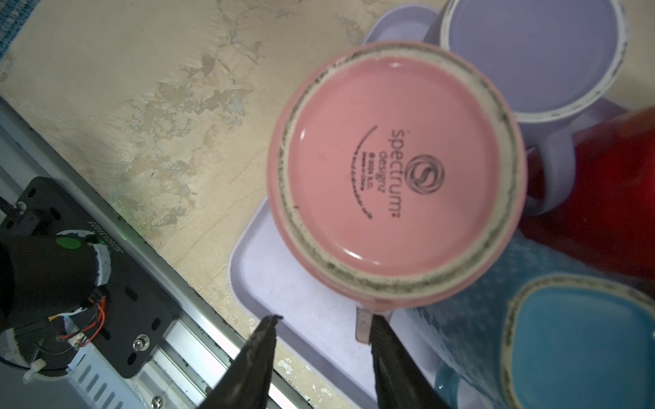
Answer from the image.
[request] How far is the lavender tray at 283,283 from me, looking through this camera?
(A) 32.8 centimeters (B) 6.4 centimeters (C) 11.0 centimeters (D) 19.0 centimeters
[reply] (D) 19.0 centimeters
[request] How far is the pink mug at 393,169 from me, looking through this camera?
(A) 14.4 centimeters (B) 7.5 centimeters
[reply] (B) 7.5 centimeters
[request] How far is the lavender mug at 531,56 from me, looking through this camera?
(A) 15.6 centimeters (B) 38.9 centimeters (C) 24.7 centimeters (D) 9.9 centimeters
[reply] (D) 9.9 centimeters
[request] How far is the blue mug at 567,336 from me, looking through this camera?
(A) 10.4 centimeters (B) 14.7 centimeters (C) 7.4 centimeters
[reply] (C) 7.4 centimeters
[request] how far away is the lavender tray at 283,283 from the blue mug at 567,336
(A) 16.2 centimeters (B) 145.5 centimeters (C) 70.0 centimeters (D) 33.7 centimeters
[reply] (A) 16.2 centimeters
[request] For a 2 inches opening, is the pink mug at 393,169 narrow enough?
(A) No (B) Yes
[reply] (A) No
